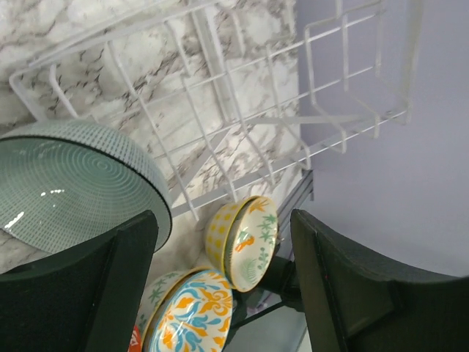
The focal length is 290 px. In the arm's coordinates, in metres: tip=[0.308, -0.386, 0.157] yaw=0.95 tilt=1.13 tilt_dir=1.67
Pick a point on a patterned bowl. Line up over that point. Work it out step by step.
Patterned bowl: pixel (75, 201)
Going straight down, the gripper lands at: (167, 203)
Error right in the image ≈ -0.003 m
Error up in the image ≈ -0.013 m
Image right, in the arm's axes = (cos(yaw), sin(yaw)) = (cos(0.95), sin(0.95)) = (0.582, 0.813)
Image up, in the arm's axes = (-sin(yaw), cos(yaw)) = (-0.813, 0.582)
Move = error right × image right + error up × image up = -0.003 × (0.582, 0.813) + (-0.013) × (-0.813, 0.582) = (0.009, -0.010) m
Target = tip + move = (0.308, -0.386) + (0.009, -0.010) = (0.317, -0.396) m
Distance to move = √(0.009² + (-0.010)²) = 0.013 m
Lined up already (within 0.02 m)? 0.013 < 0.02, so yes
